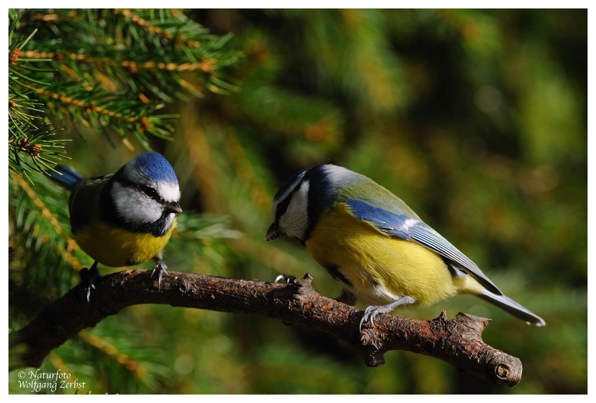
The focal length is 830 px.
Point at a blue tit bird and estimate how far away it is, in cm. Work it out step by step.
Pixel: (377, 243)
Endpoints: (277, 193), (544, 324)
Size in pixels = √((544 − 277)² + (324 − 193)²) = 297 px
Real size ≈ 10.6 cm
Depth = focal length × real size ÷ size in pixels = 830 × 10.6 ÷ 297 = 29.6 cm
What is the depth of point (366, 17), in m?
0.376
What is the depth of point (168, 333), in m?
0.354
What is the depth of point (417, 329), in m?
0.233
